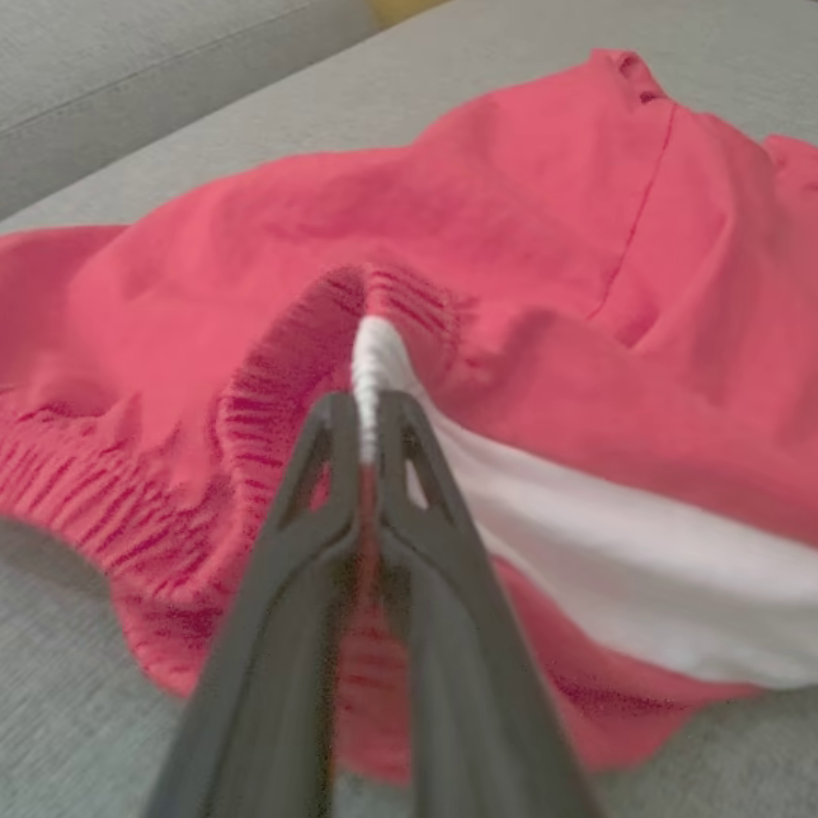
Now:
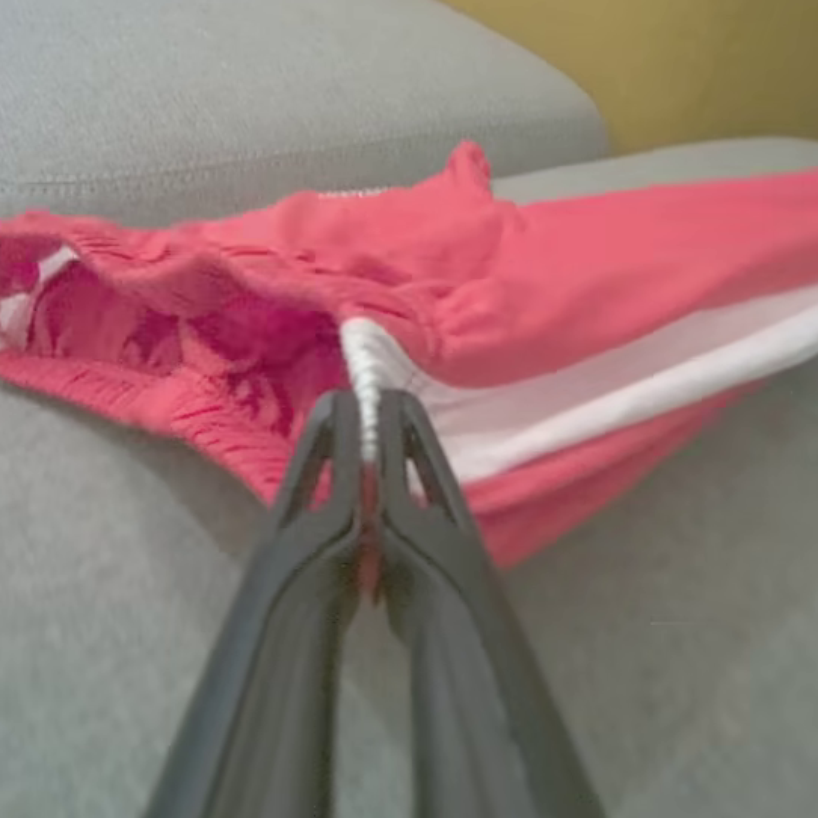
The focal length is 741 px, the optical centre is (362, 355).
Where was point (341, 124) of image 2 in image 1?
[23, 91]
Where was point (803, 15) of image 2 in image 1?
out of view
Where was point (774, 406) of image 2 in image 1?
hidden
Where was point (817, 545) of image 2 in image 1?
hidden
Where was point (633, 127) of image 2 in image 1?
out of view
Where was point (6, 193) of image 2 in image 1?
out of view
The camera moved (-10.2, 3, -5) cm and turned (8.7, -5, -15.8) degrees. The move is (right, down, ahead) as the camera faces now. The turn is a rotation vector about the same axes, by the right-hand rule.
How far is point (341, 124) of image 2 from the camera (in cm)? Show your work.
Match in image 1: (23, 91)
Lens distortion: small
With the camera's turn undone = (23, 91) rotated by (-8.7, 5, 15.8) degrees = (174, 151)
Disparity in x = 174 − 341 = -167 px
Pixels from centre = 174 − 362 = -188 px
Depth = (focal length × move right − pixels from centre × move ahead) / disparity = (741 × (-10.2) − (-188) × (-5)) / (-167) = (-7558.2 − 940) / (-167) = -8498.2 / (-167) = 50.9 cm
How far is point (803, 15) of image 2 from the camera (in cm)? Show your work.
Match in image 1: out of view, so can't triangulate
Estimated depth ≈ 62.1 cm
